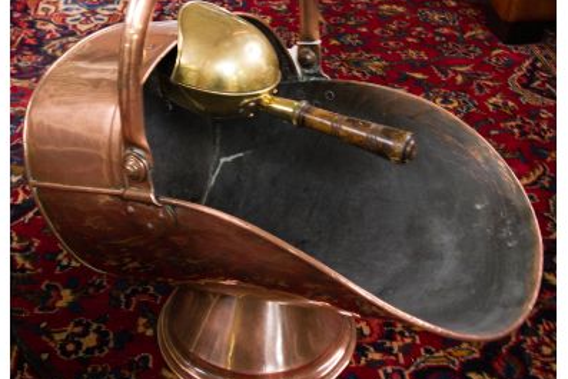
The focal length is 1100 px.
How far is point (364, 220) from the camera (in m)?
1.06
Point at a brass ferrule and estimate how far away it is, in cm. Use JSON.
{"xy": [282, 107], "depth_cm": 94.9}
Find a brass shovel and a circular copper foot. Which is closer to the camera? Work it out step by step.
Brass shovel: at (252, 82), depth ≈ 94.1 cm
Circular copper foot: at (252, 343), depth ≈ 103.7 cm
Comparison: 94.1 < 103.7
Closer to the camera: brass shovel
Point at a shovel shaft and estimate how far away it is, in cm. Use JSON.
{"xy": [345, 128], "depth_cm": 89.6}
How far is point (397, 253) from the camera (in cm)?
102.2
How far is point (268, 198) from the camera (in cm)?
110.3
